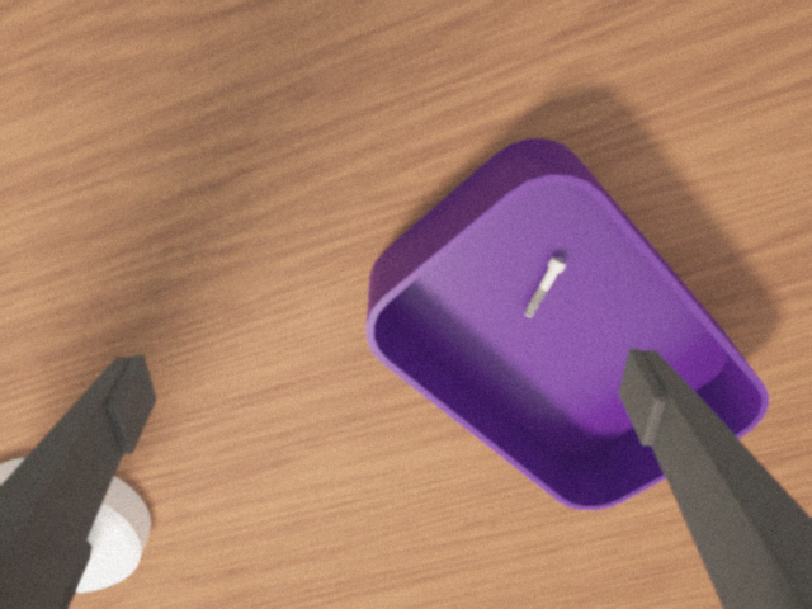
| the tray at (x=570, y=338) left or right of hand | right |
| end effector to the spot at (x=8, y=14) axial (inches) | 5.0 |
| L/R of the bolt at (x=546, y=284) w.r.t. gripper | right |
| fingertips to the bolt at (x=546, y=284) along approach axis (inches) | 4.6 |
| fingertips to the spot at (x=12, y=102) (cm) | 18.5 |
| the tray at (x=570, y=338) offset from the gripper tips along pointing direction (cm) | 12.2 |
